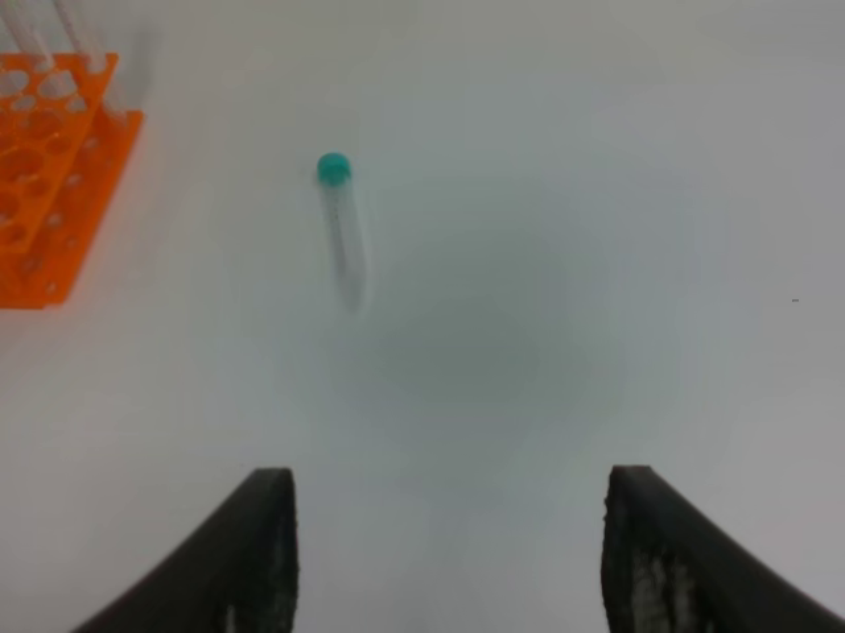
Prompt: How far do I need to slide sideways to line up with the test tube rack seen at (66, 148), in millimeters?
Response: Left by 194 mm.

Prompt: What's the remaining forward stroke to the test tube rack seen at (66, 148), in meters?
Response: 0.339 m.

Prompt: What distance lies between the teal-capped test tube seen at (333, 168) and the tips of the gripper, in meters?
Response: 0.379 m.

